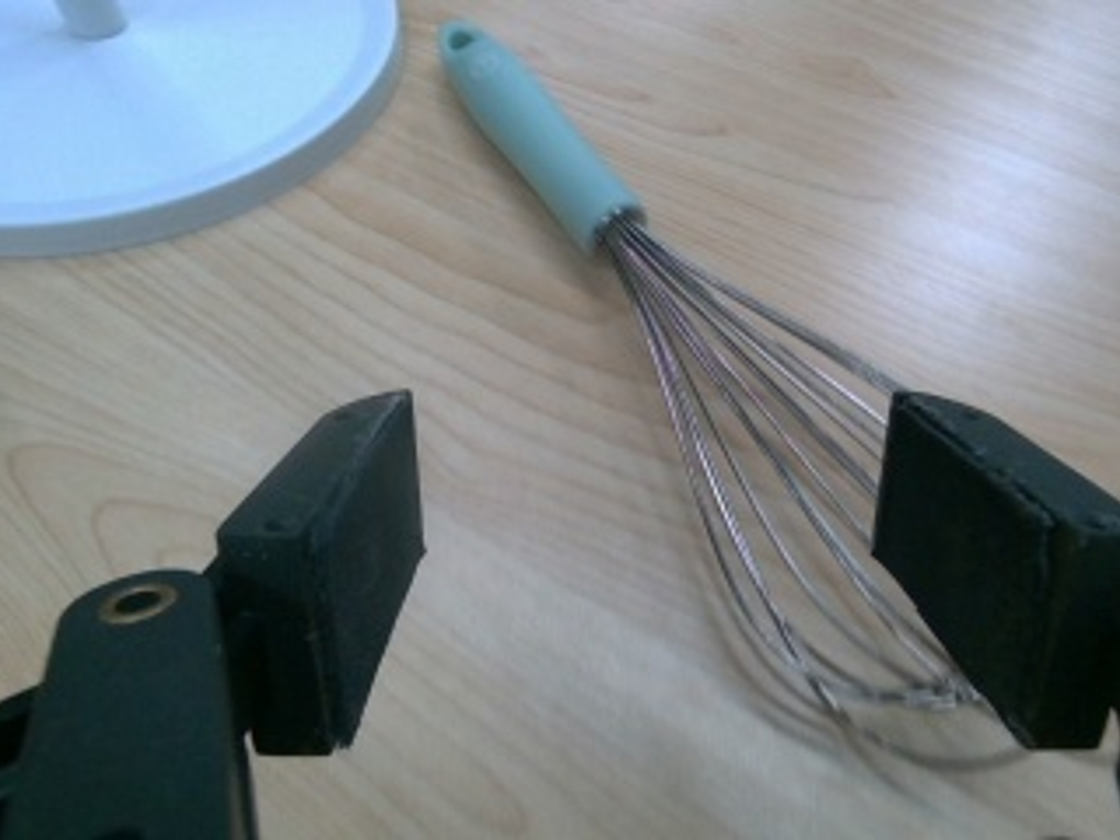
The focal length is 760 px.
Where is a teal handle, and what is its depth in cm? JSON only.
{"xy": [523, 124], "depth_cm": 24.1}
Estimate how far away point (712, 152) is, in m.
0.274
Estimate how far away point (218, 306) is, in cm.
21.8
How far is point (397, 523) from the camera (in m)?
0.094
